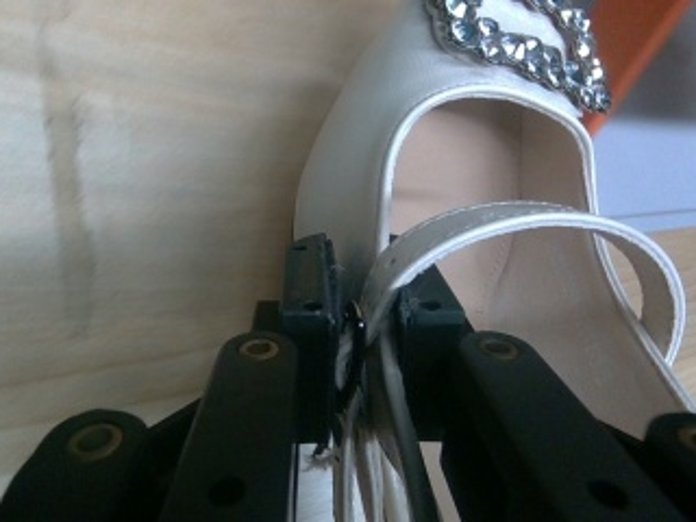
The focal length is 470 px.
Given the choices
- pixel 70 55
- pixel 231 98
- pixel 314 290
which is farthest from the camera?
pixel 231 98

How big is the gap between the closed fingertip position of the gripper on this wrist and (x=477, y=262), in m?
0.073

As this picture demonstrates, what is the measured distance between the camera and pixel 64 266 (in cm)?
12.4

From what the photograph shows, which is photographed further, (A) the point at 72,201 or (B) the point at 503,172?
(B) the point at 503,172

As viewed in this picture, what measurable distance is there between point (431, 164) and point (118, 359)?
0.118 metres

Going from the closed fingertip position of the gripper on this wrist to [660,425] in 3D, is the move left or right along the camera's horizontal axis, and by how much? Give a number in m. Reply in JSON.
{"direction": "right", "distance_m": 0.040}

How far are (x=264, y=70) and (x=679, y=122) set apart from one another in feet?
0.904

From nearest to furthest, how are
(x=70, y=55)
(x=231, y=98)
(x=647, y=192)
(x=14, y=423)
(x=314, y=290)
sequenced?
(x=314, y=290) < (x=14, y=423) < (x=70, y=55) < (x=231, y=98) < (x=647, y=192)

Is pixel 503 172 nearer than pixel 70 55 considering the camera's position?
No

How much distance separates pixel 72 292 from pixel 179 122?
0.063 meters

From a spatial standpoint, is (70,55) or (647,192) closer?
(70,55)

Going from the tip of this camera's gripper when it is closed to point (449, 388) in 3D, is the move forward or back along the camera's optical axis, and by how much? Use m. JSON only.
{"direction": "back", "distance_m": 0.035}

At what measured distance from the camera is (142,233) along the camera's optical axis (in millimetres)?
137

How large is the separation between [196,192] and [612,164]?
0.223m

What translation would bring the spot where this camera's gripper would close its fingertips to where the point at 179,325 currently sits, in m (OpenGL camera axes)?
(-0.052, -0.013, -0.026)

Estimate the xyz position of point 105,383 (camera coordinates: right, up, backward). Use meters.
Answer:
(-0.068, -0.035, -0.126)

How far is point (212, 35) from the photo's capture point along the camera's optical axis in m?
0.160

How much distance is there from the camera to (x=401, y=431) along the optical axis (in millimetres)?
75

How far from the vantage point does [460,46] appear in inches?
5.78

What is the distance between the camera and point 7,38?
125 mm

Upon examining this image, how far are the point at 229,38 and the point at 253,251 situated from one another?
7.7 centimetres

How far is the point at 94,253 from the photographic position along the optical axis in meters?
0.129

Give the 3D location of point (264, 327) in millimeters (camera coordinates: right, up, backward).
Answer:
(-15, -12, -83)

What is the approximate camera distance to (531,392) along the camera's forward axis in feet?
0.215

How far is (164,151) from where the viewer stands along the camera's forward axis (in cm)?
14.4

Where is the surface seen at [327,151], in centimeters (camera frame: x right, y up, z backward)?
(-0.6, 3.1, -13.5)

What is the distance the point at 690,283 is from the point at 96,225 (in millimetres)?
323
